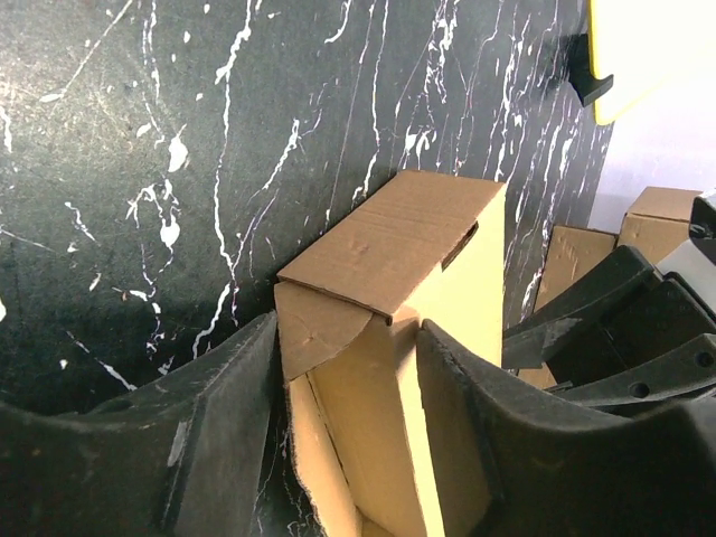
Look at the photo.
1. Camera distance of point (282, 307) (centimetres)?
15.0
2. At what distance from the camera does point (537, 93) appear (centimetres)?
34.5
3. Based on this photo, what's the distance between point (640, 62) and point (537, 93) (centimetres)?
12.8
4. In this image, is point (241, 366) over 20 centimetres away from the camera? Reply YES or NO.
NO
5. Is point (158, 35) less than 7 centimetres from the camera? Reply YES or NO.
NO
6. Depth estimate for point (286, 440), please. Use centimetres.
19.1
